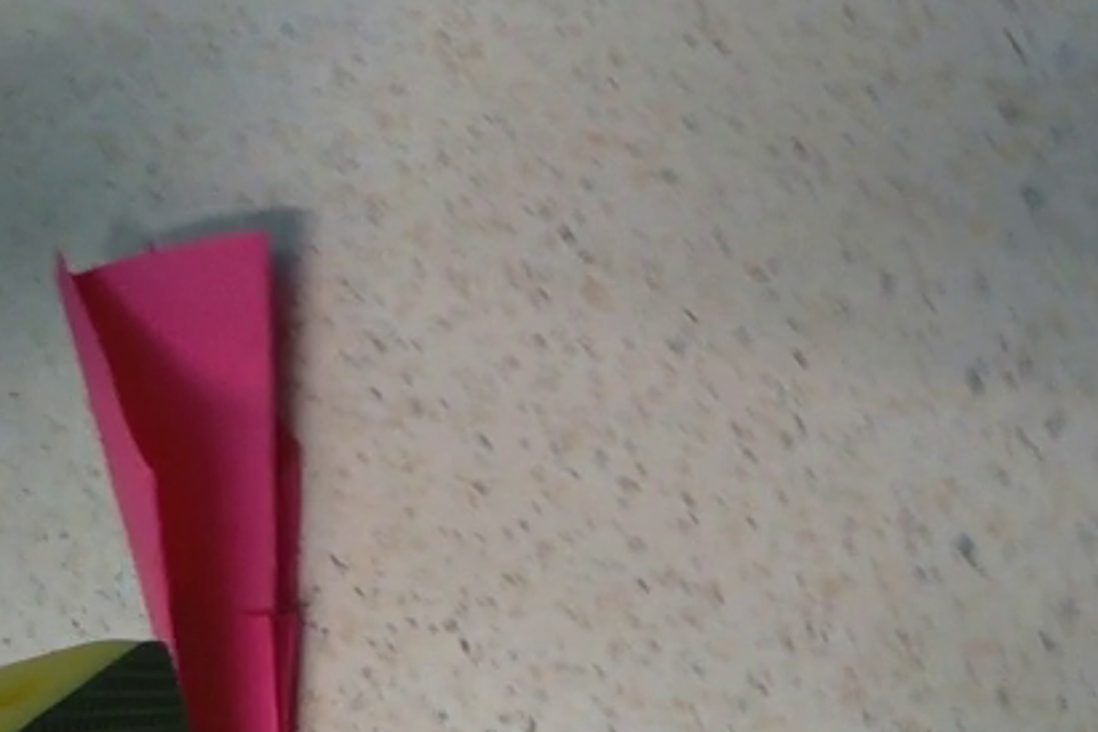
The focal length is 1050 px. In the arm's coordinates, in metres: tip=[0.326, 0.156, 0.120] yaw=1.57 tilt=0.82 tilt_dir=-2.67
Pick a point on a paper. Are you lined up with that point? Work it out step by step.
Paper: pixel (174, 324)
Where the gripper would land if lowered straight down: (922, 628)
Error right in the picture ≈ -0.191 m
Error up in the picture ≈ 0.077 m
Picture right, in the arm's axes = (cos(yaw), sin(yaw)) = (cos(1.57), sin(1.57)) = (0.001, 1.000)
Picture up, in the arm's axes = (-sin(yaw), cos(yaw)) = (-1.000, 0.001)
Move = error right × picture right + error up × picture up = -0.191 × (0.001, 1.000) + 0.077 × (-1.000, 0.001) = (-0.077, -0.191) m
Goal = tip + move = (0.326, 0.156) + (-0.077, -0.191) = (0.249, -0.035) m
Length of the move = √((-0.077)² + (-0.191)²) = 0.206 m
Lined up (within 0.02 m)? 0.206 ≥ 0.02, so no
